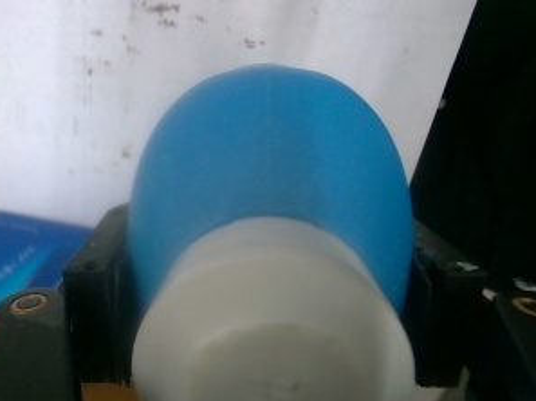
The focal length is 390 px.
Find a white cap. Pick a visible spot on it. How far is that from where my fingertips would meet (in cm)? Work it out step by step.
Where the fingertips would meet: at (250, 243), depth ≈ 11.4 cm
White cap: at (273, 347), depth ≈ 5.6 cm
Forward = object depth − fingertip depth = 5.6 − 11.4 = -5.8 cm
Right of the fingertips ≈ -0.1 cm
Down from the fingertips ≈ 1.1 cm
Straight-line distance = √(forward² + right² + down²) = √((-5.8)² + (-0.1)² + 1.1²) = 5.9 cm
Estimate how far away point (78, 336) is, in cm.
8.0
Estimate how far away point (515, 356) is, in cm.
6.1
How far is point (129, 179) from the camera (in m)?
0.37
